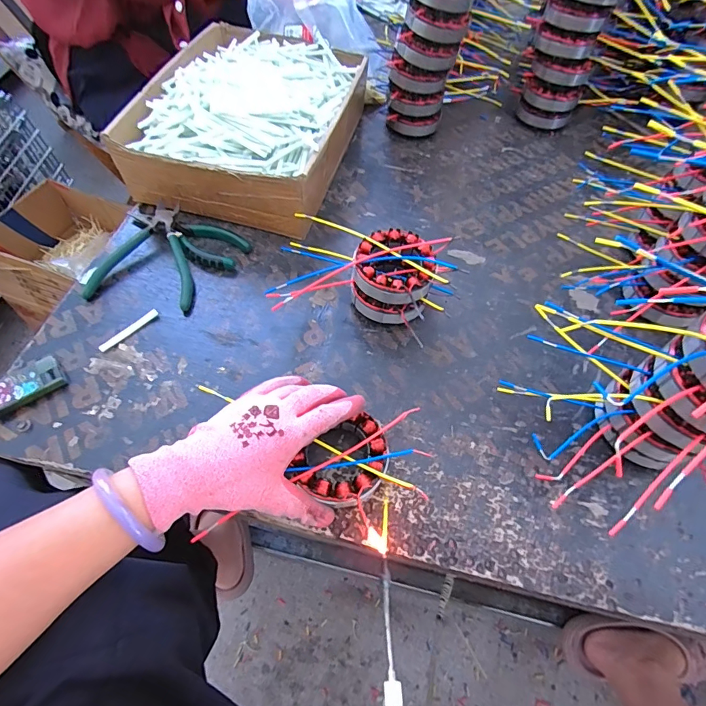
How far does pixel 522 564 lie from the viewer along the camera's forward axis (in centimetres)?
34.7

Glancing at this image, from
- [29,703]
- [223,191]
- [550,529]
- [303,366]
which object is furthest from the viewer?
[223,191]

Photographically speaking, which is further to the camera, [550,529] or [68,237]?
[68,237]

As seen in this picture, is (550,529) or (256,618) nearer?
(550,529)

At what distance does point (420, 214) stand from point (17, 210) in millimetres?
893

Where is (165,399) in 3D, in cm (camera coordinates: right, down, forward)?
(-18.2, 4.5, 40.9)

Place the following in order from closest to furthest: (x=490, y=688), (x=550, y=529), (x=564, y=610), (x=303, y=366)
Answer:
(x=550, y=529) < (x=303, y=366) < (x=564, y=610) < (x=490, y=688)

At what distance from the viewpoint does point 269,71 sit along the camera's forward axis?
56.7cm

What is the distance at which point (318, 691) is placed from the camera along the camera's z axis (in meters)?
0.74

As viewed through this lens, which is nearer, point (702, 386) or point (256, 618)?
point (702, 386)

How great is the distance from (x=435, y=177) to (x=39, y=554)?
0.61 meters

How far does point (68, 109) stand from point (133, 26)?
0.878 feet

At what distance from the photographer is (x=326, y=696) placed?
0.73 meters

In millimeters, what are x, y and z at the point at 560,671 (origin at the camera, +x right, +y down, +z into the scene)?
(369, 565, 751)

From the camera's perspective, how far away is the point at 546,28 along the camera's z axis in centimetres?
61.3

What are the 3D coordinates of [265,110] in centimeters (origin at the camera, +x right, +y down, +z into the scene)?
(-10.4, -28.7, 50.1)

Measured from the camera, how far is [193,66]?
1.850ft

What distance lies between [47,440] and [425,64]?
2.071 ft

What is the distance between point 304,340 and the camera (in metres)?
0.45

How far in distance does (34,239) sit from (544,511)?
1.14m

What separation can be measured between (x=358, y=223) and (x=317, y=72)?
0.23 metres

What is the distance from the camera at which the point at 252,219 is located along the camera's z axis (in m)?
0.52

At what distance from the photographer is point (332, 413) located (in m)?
0.34
